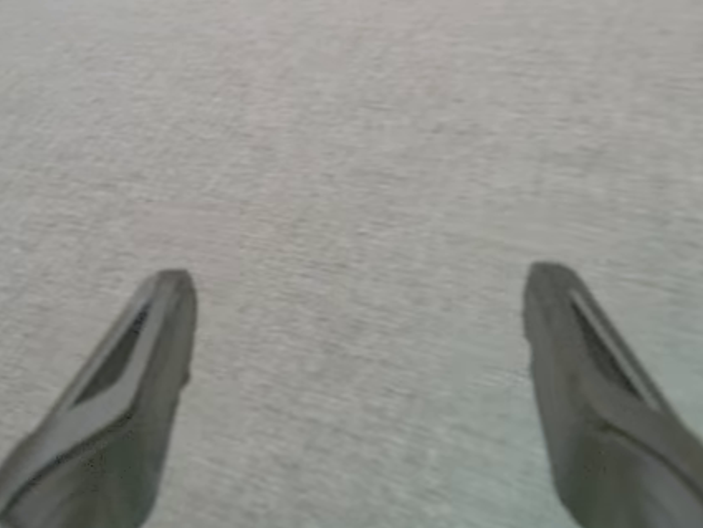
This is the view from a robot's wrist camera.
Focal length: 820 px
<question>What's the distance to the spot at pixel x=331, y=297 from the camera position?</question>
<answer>0.166m from the camera.</answer>
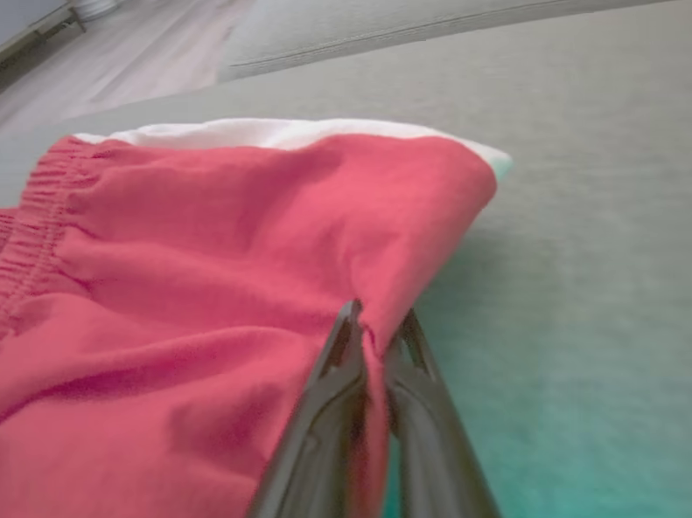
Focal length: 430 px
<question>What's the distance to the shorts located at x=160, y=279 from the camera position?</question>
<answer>0.115m from the camera.</answer>
